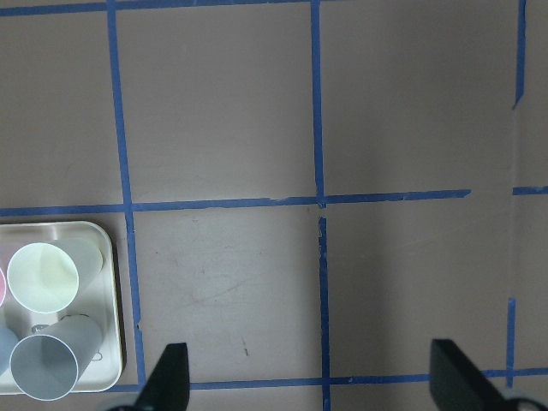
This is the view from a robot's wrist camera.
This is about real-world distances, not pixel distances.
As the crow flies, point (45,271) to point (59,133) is 6.6 inches.
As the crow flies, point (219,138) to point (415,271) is 11.7 inches.
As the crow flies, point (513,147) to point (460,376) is 17.6 inches.
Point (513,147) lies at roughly 19.1 inches from the camera.
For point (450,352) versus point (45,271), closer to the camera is point (450,352).
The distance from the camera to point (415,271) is 19.8 inches.
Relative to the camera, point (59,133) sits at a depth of 18.9 inches.
